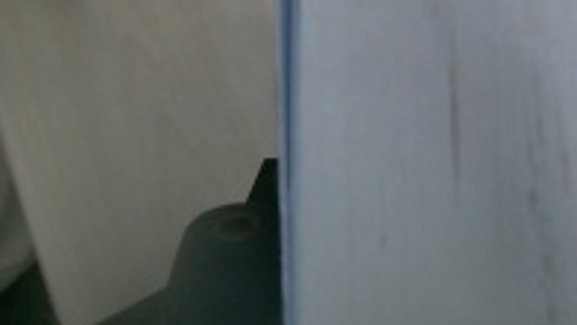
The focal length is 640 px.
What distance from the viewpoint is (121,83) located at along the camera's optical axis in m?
0.325

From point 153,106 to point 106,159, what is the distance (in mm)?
32

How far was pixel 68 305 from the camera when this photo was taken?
31.3cm

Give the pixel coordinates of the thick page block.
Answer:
(528, 101)

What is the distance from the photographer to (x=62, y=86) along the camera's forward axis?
12.95 inches

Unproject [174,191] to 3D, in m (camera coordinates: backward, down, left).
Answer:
(-0.315, 0.013, 0.052)

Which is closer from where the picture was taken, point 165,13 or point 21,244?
point 165,13

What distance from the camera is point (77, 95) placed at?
0.327 metres

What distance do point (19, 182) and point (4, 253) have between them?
0.533 feet

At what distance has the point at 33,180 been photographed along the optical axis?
32.4 centimetres

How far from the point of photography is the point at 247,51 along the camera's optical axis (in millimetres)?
320

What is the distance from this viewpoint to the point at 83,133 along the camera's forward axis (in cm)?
32.4

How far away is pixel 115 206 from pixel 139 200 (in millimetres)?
11

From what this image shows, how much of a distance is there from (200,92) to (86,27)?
0.067m

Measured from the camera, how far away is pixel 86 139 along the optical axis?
1.062 feet

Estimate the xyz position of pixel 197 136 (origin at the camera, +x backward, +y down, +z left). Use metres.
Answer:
(-0.317, -0.013, 0.042)

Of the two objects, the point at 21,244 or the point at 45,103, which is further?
the point at 21,244
